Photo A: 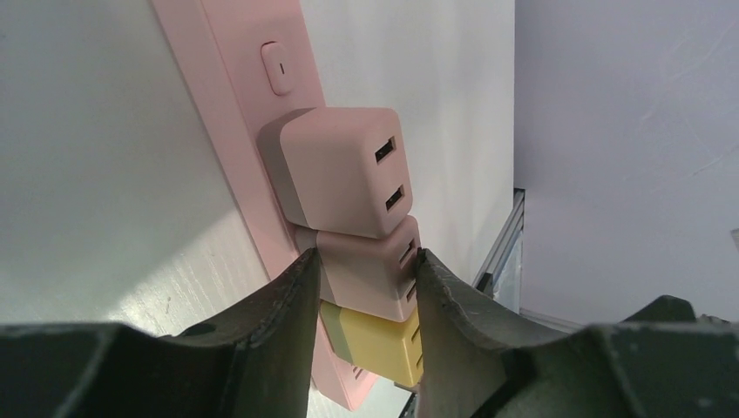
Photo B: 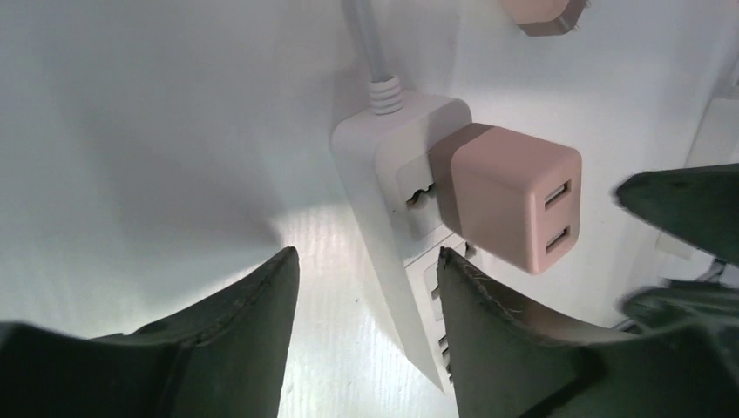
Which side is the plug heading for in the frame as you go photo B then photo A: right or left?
left
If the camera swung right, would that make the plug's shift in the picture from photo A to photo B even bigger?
no
